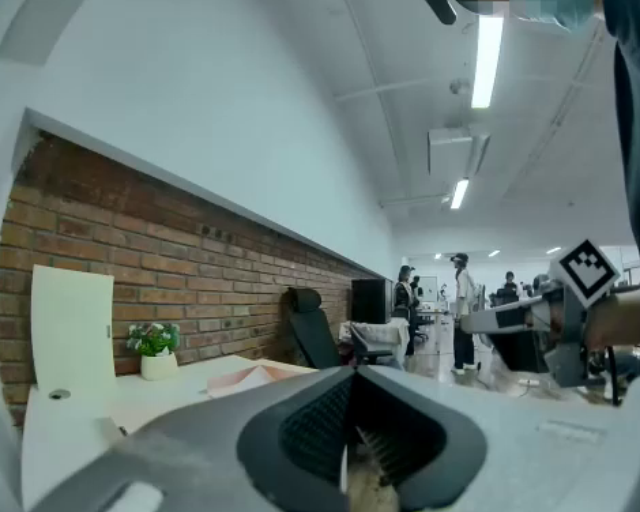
> Could you estimate how far point 398,119 is from the camera? Tell me briefly.
Around 2.17m.
> How far from the camera would you say point 319,328 is? Tell me briefly.
The camera is 1.34m from point 319,328.
> Which of these two is further from the camera: point 192,339, point 504,244? Tell me briefly.
I think point 504,244.
> Point 279,281 vs point 350,198: is the first one farther from the camera? Reply YES or NO.
NO.
> Less than 3.5m from the camera: is that where point 443,157 is? Reply YES or NO.
YES.
> Find the real distance, not the image one, between point 279,281 and point 192,339. Tell me briefly.
0.64m or so.
> Point 443,157 from point 504,244, distance? Tell me briefly.
Approximately 2.91m.
